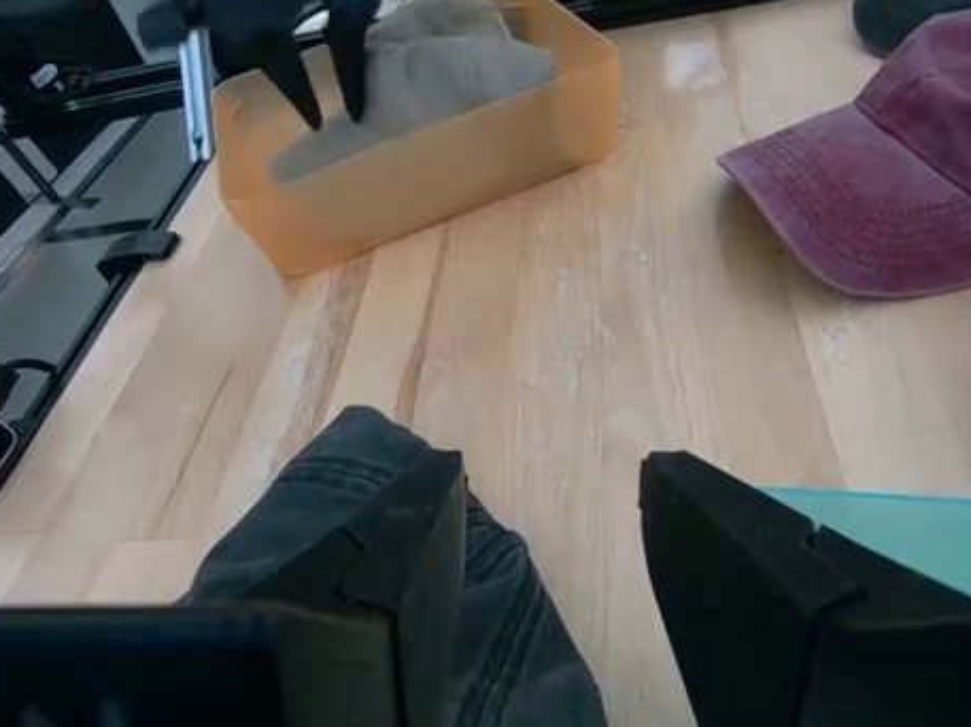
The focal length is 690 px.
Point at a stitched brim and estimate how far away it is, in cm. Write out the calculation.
Pixel: (891, 234)
Opposite edges: (848, 293), (926, 166)
Apparent span = √((926 - 848)² + (293 - 166)²) = 149 px
True span ≈ 6.8 cm
Depth = focal length · true span / apparent span = 690 · 6.8 / 149 = 31.5 cm
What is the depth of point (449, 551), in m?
0.084
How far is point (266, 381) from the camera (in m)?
0.379
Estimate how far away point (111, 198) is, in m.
2.381
